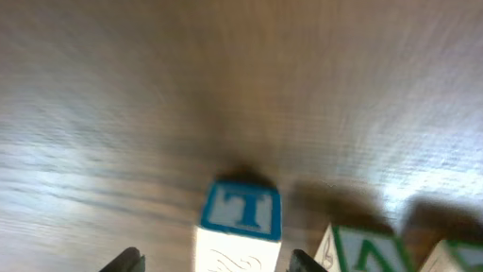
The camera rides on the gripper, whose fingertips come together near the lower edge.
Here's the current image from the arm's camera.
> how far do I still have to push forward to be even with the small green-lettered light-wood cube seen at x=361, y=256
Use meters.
0.020 meters
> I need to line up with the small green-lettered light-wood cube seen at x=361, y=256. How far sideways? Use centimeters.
right 5.8 centimeters
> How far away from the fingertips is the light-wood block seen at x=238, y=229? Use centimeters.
1.7 centimeters
